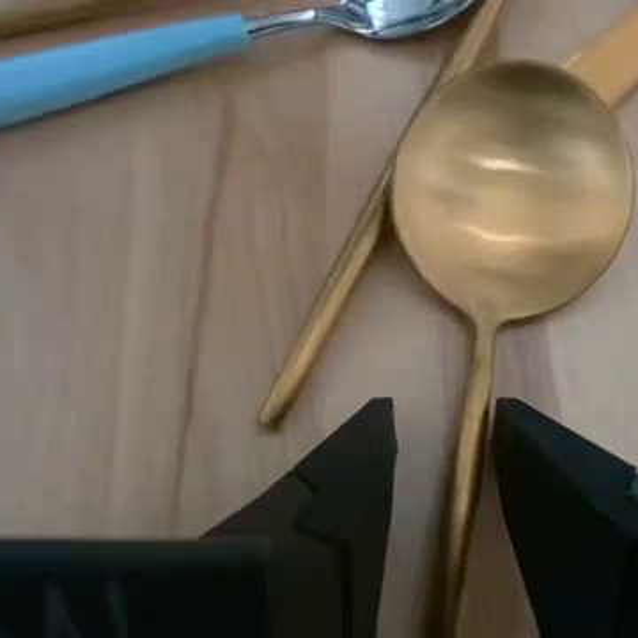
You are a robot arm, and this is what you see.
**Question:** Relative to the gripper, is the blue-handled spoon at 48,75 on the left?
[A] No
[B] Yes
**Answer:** B

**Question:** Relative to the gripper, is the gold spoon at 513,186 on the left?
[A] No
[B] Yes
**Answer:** A

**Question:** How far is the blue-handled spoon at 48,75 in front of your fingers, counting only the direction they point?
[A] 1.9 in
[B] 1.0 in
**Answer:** A

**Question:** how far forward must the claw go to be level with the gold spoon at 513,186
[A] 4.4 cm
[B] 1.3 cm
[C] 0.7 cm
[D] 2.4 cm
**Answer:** D

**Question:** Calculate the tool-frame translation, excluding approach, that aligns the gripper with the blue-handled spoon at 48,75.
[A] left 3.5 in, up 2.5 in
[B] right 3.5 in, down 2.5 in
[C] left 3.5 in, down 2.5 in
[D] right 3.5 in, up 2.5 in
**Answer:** A

